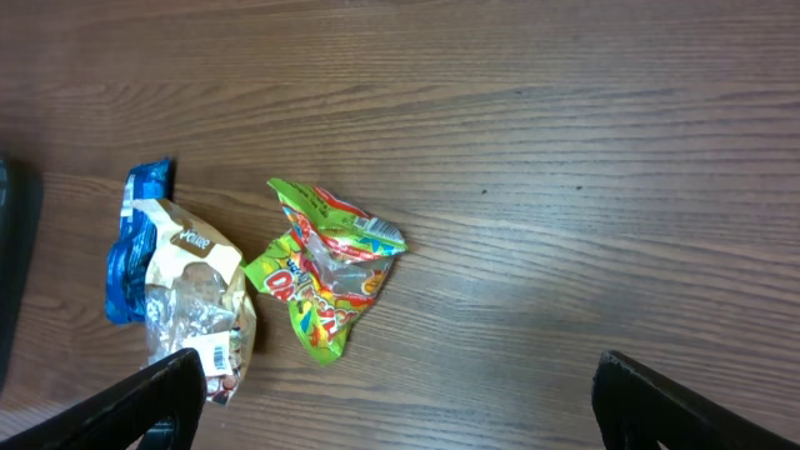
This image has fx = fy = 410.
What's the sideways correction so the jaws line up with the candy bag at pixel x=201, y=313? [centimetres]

Left 19.2 cm.

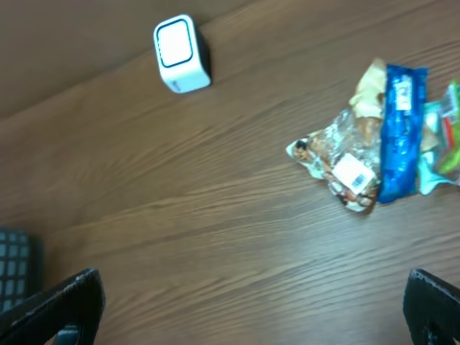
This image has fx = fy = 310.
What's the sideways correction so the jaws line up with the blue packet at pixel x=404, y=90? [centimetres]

Right 20.2 cm.

